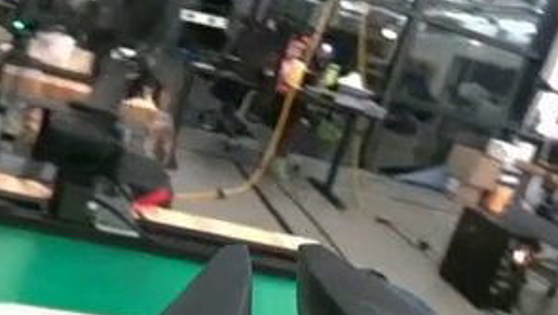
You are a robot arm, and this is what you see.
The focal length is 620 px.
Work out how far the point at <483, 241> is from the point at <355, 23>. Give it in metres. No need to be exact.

Around 2.0 m.

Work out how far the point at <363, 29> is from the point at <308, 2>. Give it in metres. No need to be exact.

Around 0.5 m.

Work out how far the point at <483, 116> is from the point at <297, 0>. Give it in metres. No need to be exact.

Around 1.8 m.

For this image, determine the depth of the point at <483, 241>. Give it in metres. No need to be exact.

3.5 m from the camera.

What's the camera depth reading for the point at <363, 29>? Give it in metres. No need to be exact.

Looks like 4.7 m.

